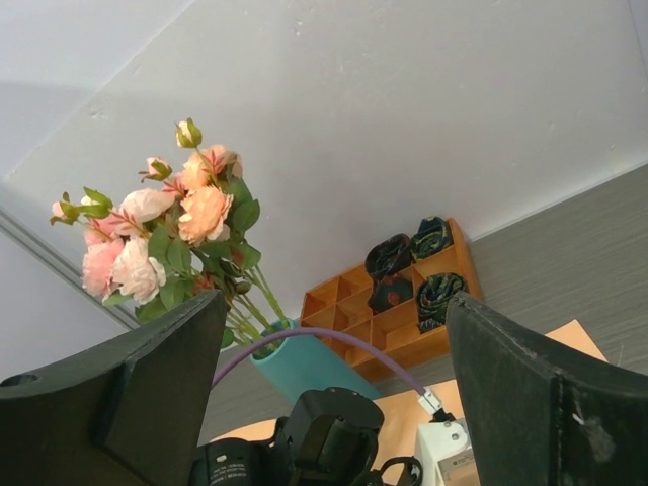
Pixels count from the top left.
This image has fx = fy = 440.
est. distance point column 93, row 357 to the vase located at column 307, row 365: 0.455 metres
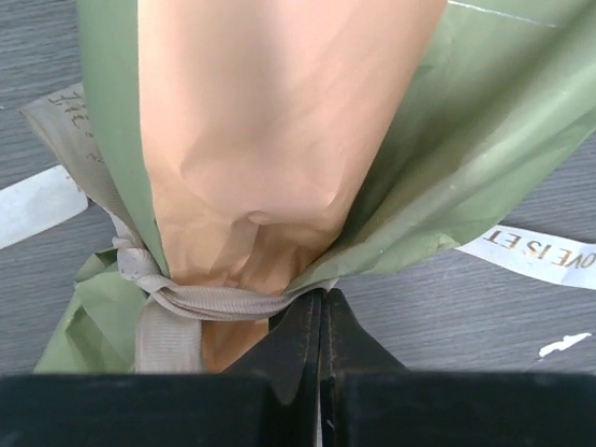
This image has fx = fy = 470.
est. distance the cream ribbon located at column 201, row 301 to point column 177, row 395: 0.091 metres
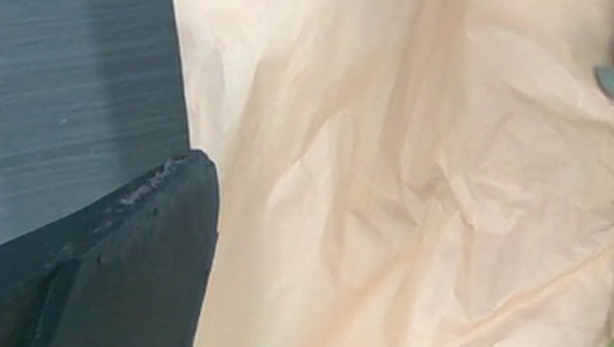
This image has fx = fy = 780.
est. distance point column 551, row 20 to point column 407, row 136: 0.170 metres
